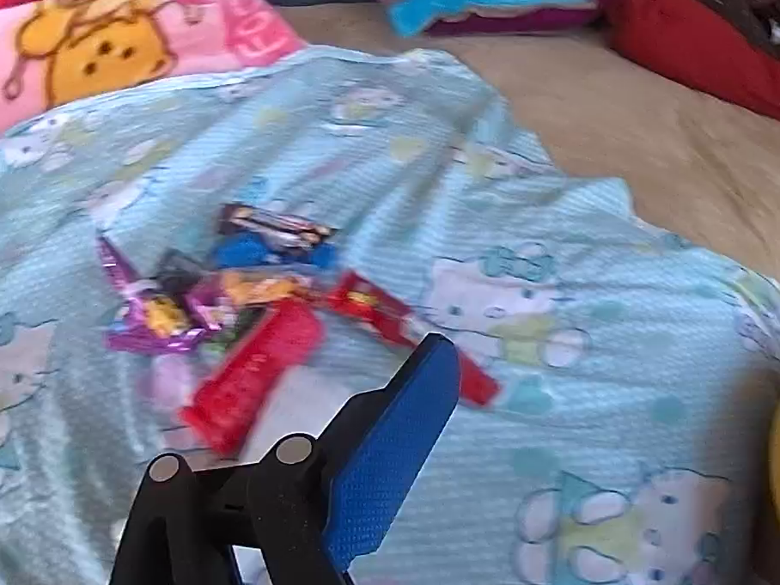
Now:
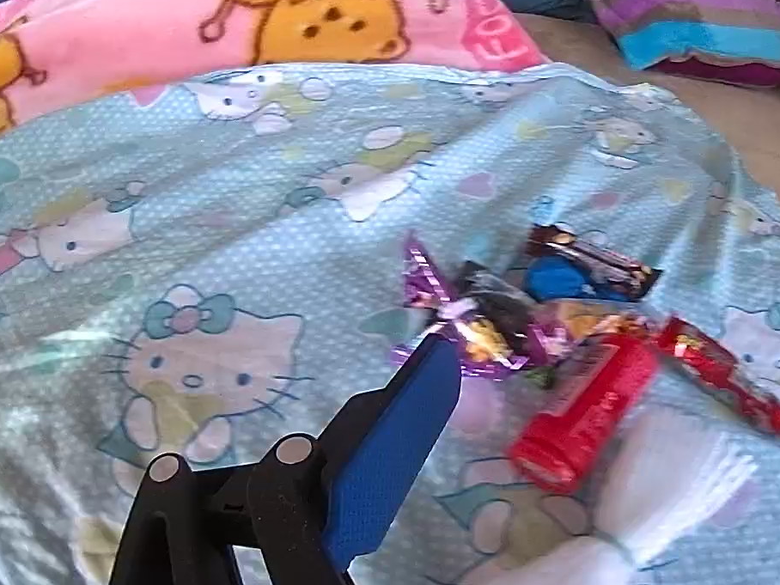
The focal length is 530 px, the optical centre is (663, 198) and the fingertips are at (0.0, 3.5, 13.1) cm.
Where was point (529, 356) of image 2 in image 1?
[201, 327]
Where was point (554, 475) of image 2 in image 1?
[208, 437]
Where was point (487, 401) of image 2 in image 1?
[179, 374]
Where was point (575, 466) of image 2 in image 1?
[221, 427]
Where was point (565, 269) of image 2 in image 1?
[249, 242]
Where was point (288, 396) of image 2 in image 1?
[44, 387]
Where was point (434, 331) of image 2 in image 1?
[125, 313]
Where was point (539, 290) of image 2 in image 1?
[224, 266]
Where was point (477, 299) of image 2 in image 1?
[162, 280]
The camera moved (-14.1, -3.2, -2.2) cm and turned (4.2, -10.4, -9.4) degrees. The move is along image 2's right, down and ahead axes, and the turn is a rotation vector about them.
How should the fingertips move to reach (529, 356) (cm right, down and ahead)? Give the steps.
Match in image 1: (201, 327)
Lens distortion: too large to triangulate
Depth by eye ~ 24.3 cm
Right of the camera ~ -6.5 cm
Down from the camera ~ 7.6 cm
From the fingertips = (right, down, depth) - fingertips = (-6.5, 7.6, 24.3) - (0.0, 3.5, 13.1) = (-6.5, 4.1, 11.2) cm
Is that point where the fingertips would close? no
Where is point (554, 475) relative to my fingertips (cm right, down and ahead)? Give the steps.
Match in image 1: (208, 437)
Lens distortion: too large to triangulate
Depth by eye ~ 20.0 cm
Right of the camera ~ -4.7 cm
Down from the camera ~ 11.8 cm
From the fingertips = (right, down, depth) - fingertips = (-4.7, 11.8, 20.0) - (0.0, 3.5, 13.1) = (-4.7, 8.3, 6.9) cm
Is that point where the fingertips would close? no
